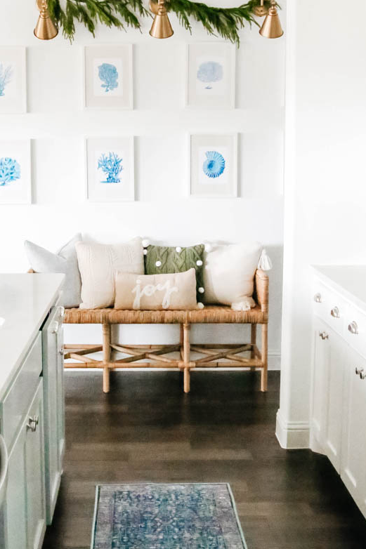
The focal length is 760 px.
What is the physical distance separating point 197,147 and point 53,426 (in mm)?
2482

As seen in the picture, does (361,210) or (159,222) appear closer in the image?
(361,210)

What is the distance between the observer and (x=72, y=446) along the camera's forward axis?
3788 millimetres

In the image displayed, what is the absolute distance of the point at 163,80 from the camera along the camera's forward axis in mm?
4851

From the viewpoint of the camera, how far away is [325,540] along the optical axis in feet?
9.50

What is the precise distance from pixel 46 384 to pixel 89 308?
193 cm

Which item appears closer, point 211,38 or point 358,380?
point 358,380

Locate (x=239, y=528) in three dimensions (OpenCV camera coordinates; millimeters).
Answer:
(220, 983, 2983)

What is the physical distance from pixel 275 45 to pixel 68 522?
10.7ft

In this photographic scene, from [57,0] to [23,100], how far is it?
66 centimetres

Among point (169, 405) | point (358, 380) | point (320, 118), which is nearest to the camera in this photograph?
point (358, 380)

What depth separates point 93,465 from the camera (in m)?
3.56

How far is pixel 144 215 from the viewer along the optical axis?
4972 mm

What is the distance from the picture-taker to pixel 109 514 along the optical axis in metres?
3.07

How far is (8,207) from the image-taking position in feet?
16.1

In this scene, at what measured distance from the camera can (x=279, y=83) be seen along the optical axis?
489 centimetres

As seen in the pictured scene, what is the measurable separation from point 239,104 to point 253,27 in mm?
498

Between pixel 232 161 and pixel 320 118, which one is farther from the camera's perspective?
pixel 232 161

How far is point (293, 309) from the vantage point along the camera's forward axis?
3752 mm

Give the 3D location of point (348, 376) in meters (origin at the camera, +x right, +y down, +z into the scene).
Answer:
(0.67, 0.41, 3.08)

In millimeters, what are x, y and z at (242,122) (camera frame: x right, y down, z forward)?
(385, -995, 4917)

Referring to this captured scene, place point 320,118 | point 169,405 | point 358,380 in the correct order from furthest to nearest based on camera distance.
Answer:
1. point 169,405
2. point 320,118
3. point 358,380

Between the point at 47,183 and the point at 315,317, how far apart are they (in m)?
2.13
